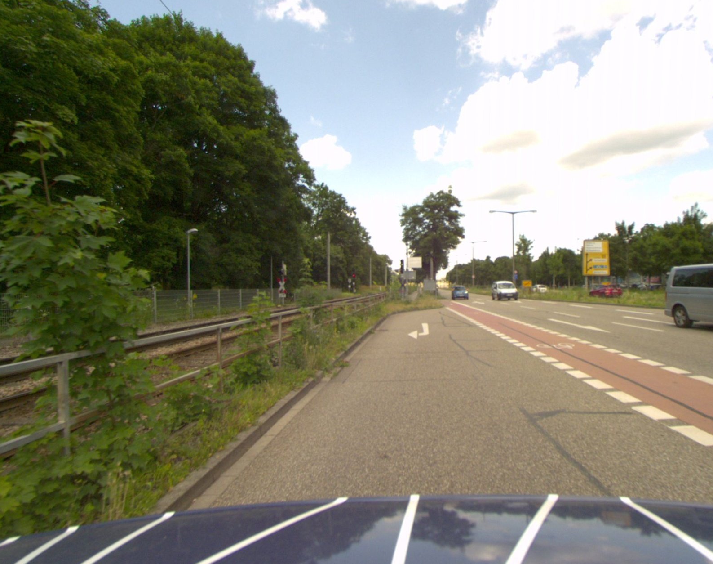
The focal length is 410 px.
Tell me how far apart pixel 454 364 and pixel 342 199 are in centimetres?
6766

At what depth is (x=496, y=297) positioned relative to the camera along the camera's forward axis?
3677cm

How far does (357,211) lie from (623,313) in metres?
59.9

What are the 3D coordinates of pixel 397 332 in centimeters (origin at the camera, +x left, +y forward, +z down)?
(-158, 1479, 183)

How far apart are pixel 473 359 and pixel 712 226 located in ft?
172

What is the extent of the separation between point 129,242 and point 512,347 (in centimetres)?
2178

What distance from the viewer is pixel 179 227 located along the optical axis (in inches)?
1043

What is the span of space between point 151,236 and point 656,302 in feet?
80.3

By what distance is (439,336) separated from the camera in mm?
12849

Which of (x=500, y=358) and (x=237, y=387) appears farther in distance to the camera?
(x=500, y=358)

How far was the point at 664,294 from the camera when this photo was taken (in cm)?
1201

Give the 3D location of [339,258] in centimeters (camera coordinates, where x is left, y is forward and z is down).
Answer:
(204, 6478, -354)

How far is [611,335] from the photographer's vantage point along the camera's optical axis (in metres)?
11.3

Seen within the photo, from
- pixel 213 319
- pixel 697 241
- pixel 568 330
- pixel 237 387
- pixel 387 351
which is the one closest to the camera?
pixel 237 387

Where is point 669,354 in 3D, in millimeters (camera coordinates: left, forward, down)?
(-6806, 7938, 1572)

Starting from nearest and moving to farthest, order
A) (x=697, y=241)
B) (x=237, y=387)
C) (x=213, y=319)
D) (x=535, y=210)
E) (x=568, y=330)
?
(x=237, y=387), (x=568, y=330), (x=213, y=319), (x=697, y=241), (x=535, y=210)

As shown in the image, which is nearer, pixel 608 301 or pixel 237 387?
pixel 237 387

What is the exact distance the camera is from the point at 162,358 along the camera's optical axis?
3.95 meters

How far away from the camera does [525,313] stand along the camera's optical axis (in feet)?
66.6

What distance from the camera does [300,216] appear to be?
34505 millimetres

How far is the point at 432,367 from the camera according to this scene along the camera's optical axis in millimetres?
8180

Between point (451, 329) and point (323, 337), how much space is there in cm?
707

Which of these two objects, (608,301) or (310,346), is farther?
(608,301)
